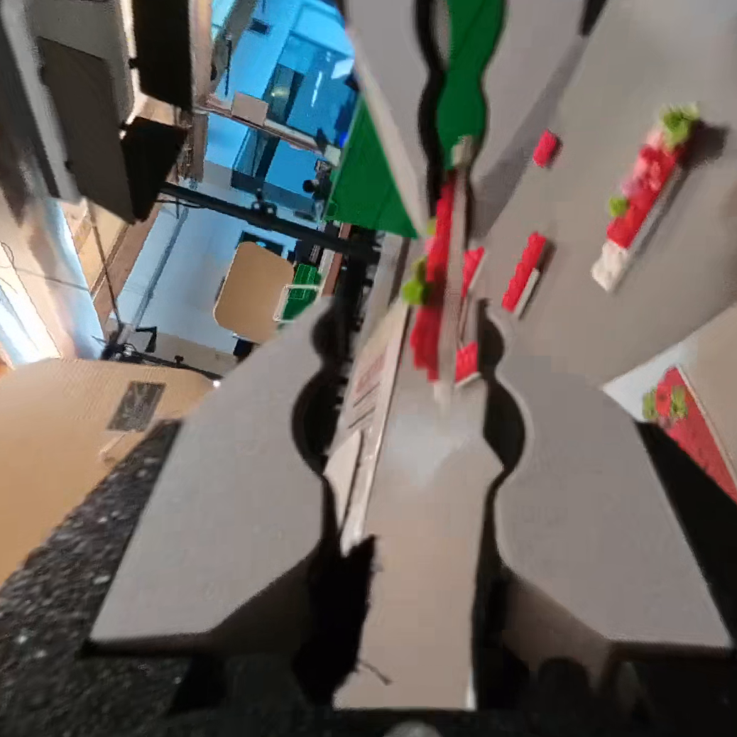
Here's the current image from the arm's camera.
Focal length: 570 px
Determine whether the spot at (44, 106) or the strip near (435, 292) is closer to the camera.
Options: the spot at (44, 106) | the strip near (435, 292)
the strip near (435, 292)
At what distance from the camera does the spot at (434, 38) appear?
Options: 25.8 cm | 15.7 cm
15.7 cm
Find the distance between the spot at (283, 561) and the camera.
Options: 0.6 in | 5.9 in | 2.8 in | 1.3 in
2.8 in
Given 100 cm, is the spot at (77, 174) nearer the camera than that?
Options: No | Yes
Yes
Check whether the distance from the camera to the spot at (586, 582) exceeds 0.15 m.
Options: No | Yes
No
